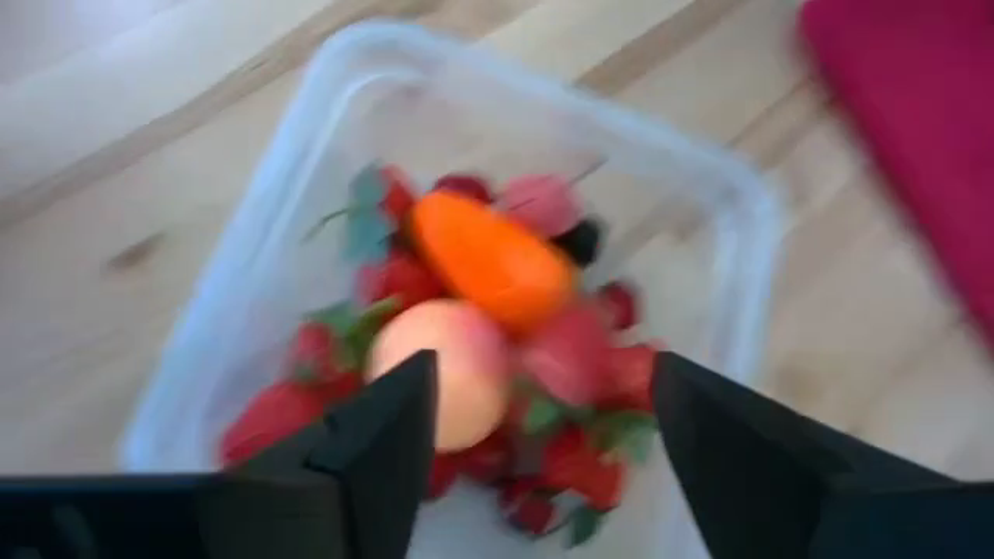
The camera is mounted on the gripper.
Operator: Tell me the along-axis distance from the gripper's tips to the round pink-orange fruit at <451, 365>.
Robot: 76 millimeters or so.
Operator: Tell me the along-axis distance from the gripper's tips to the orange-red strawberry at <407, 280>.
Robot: 105 millimeters or so.
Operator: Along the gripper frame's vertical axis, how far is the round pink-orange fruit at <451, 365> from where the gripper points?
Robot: The gripper should go 41 millimeters down.
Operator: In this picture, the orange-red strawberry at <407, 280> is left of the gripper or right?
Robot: Looks like left.
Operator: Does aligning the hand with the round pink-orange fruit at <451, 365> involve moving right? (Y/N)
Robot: N
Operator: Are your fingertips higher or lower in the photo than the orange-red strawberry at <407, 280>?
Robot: The fingertips are lower in the photo.
